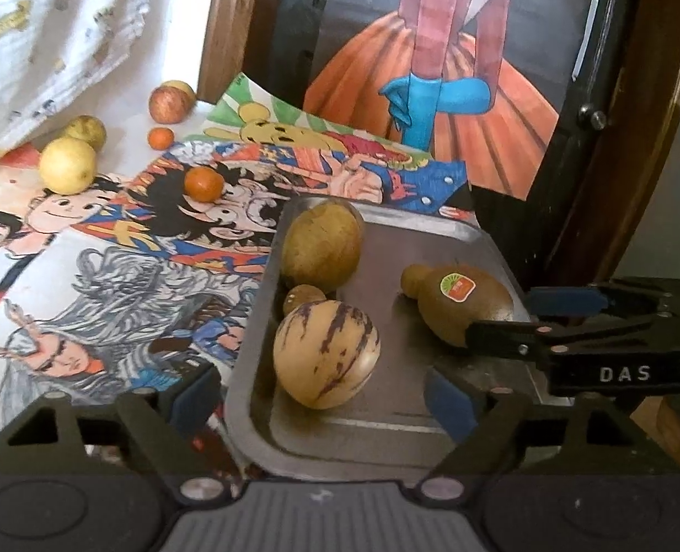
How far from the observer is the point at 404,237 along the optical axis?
1.262 ft

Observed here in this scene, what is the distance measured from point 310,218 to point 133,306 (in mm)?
127

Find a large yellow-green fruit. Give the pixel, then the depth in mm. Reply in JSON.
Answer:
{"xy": [322, 244], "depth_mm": 260}

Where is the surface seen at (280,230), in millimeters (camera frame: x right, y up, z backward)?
(-48, 37, -327)

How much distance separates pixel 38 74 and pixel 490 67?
858 mm

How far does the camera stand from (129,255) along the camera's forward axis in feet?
0.853

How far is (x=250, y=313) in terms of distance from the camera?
23.4 cm

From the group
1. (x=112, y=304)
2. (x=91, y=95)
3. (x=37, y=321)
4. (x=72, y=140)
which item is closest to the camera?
(x=37, y=321)

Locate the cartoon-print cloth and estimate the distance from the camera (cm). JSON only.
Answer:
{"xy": [43, 285], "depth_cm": 20.6}

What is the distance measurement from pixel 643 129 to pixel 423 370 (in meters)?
0.846

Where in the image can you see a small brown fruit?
(303, 299)

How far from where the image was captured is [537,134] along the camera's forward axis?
871 mm

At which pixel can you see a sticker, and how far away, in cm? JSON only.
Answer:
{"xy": [458, 287], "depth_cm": 24.5}

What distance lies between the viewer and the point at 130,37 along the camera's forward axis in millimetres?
424

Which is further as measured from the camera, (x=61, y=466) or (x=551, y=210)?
(x=551, y=210)

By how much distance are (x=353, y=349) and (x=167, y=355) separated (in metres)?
0.096

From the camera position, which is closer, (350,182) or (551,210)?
(350,182)

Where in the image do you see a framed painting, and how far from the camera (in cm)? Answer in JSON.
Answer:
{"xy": [429, 26], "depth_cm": 75.2}

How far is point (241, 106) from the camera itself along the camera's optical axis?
2.040 ft

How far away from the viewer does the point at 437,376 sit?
0.124 metres

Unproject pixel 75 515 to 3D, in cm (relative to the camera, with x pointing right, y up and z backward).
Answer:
(-4.0, -3.7, -4.5)

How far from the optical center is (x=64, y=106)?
13.46 inches

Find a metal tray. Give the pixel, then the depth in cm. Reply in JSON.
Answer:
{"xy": [391, 418], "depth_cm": 20.5}
